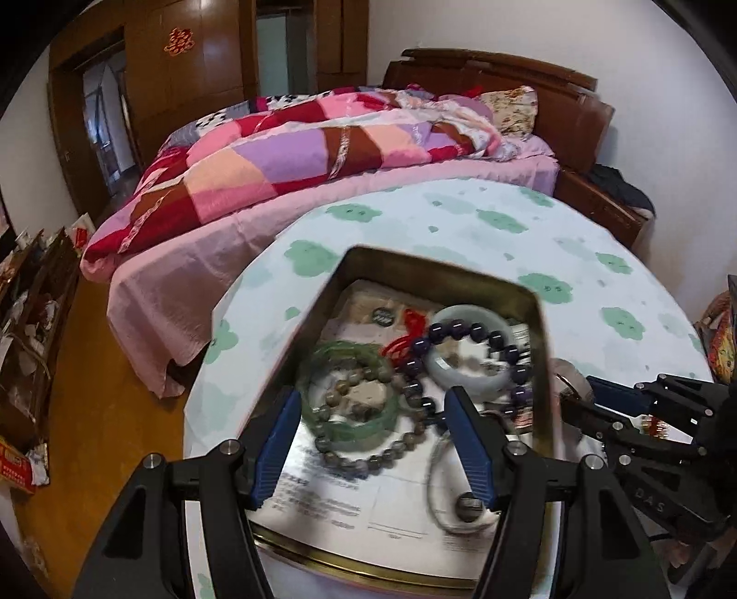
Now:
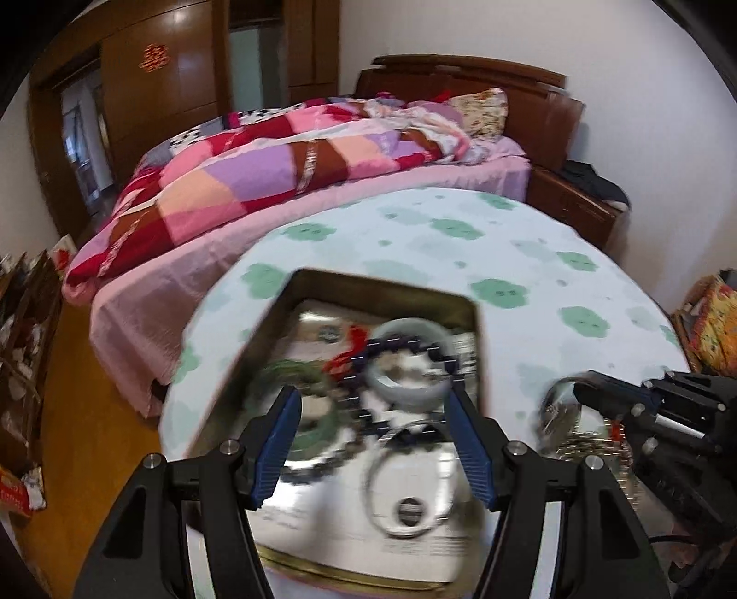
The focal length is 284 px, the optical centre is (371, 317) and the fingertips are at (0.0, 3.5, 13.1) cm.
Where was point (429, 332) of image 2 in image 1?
[488, 320]
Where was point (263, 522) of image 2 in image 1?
[313, 521]
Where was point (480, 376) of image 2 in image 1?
[536, 368]
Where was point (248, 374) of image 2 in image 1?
[298, 355]
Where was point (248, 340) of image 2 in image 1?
[303, 317]
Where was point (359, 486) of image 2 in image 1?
[420, 480]
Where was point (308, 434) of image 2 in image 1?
[367, 424]
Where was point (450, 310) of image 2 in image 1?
[504, 300]
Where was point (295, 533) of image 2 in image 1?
[347, 532]
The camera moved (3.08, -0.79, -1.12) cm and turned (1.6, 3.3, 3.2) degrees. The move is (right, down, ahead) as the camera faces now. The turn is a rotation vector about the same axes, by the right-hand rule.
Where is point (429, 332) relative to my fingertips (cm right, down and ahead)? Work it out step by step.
Match in image 1: (488, 320)
Lens distortion: too large to triangulate
Depth ≈ 21.9 cm
Right of the camera = (x − centre x) × depth ÷ focal length = (429 − 371) × 21.9 ÷ 284 = 4.5 cm
Down from the camera = (y − centre y) × depth ÷ focal length = (332 − 317) × 21.9 ÷ 284 = 1.2 cm
Offset = (right, down, depth) − fingertips = (4.5, 1.2, 21.9) − (0.0, 3.5, 13.1) = (4.5, -2.3, 8.8) cm
Between the fingers? no
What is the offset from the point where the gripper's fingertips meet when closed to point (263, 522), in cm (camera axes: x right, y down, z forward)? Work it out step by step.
Match in image 1: (313, 521)
Lens distortion: too large to triangulate
Depth ≈ 12.1 cm
Right of the camera ≈ -6.1 cm
Down from the camera ≈ 11.6 cm
Offset = (right, down, depth) − fingertips = (-6.1, 11.6, 12.1) − (0.0, 3.5, 13.1) = (-6.1, 8.1, -1.0) cm
Between the fingers? no
